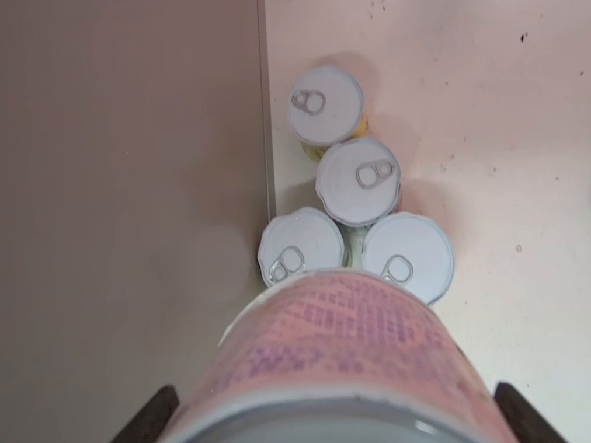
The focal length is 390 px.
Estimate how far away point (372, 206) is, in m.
0.334
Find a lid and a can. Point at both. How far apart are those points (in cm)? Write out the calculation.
Lid: pixel (325, 97), depth ≈ 36.8 cm
Can: pixel (302, 238), depth ≈ 33.7 cm
Difference across the image ≈ 12.1 cm
Depth difference = 36.8 - 33.7 = 3.1 cm
Total distance = √(difference across the image² + depth difference²) = √(12.1² + 3.1²) = 12.5 cm
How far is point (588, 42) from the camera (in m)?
0.396
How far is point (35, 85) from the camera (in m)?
0.140
